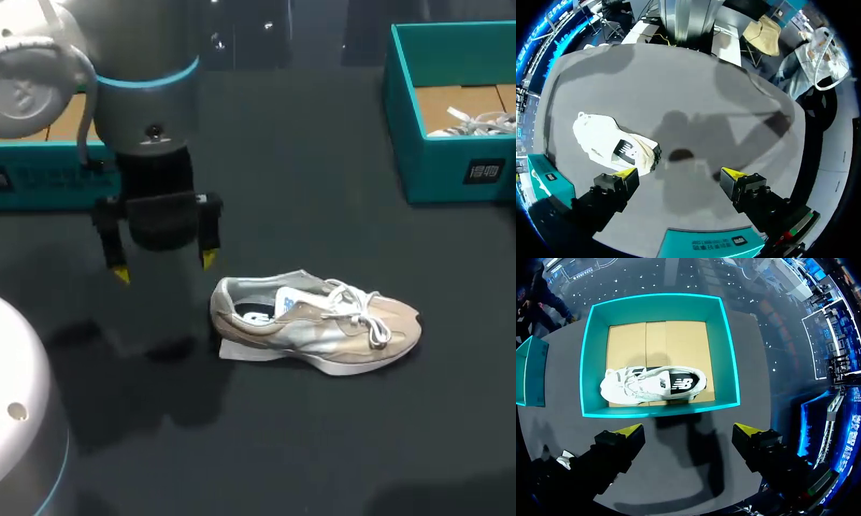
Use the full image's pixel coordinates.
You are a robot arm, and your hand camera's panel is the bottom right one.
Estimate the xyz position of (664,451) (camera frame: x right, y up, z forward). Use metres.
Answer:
(-0.081, -0.214, 0.366)

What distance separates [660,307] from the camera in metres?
0.30

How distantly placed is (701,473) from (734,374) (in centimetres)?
37.9

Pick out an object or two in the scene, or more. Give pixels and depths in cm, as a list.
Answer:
- white shoe (652, 384): 27.1 cm
- teal shoebox (660, 411): 25.2 cm

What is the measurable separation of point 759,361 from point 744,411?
219 millimetres

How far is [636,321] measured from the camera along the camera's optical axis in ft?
1.15

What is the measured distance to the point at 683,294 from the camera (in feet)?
0.85

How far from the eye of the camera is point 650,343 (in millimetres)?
369

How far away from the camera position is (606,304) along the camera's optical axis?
226mm

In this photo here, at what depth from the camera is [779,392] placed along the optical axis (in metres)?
1.27

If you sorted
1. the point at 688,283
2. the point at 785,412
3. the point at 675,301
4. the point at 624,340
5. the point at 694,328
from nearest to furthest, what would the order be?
the point at 675,301
the point at 624,340
the point at 694,328
the point at 688,283
the point at 785,412

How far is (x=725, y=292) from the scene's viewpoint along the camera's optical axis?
559mm

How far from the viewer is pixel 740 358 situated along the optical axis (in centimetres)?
43.7

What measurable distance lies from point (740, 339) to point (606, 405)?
0.55 meters

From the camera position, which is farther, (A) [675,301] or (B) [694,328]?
(B) [694,328]

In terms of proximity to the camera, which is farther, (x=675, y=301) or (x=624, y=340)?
(x=624, y=340)

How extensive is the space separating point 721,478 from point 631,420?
1.377 ft

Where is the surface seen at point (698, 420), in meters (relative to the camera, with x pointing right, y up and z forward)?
(0.032, -0.110, 0.392)
